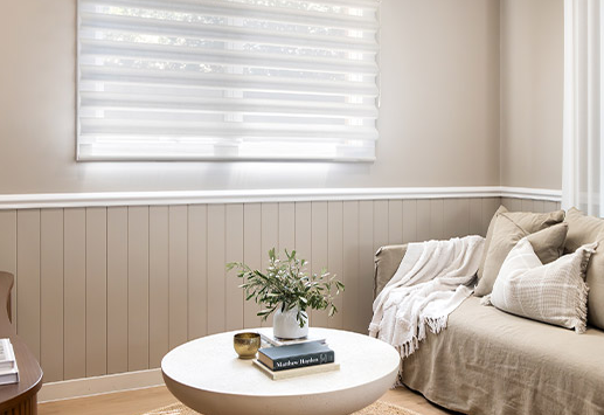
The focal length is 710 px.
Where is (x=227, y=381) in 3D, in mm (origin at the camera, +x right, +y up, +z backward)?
(-242, -568, -2312)

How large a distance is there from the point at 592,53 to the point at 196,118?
208 cm

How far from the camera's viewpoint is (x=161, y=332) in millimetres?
3569

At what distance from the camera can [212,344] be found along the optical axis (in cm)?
277

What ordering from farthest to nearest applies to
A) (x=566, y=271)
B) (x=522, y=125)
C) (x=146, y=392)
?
1. (x=522, y=125)
2. (x=146, y=392)
3. (x=566, y=271)

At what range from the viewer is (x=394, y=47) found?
4.06 metres

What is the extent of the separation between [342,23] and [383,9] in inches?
12.5

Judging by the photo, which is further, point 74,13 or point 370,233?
point 370,233

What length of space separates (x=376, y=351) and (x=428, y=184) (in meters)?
1.77

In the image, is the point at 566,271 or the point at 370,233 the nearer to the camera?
the point at 566,271

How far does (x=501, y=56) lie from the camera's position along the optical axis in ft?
14.4

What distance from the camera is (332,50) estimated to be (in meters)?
3.86

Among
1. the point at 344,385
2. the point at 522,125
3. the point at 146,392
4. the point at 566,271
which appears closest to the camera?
the point at 344,385

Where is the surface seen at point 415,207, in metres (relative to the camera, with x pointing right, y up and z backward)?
(0.67, 0.00, -4.15)

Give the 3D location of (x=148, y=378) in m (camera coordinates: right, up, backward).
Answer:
(-0.76, -0.85, -3.54)

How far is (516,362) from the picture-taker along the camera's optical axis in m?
2.68

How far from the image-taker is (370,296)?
403 cm

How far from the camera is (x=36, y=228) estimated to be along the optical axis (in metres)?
3.31

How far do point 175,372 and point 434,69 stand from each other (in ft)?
8.39

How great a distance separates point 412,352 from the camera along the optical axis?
3.36m

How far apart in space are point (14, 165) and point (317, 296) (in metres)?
1.59

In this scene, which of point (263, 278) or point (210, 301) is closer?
point (263, 278)
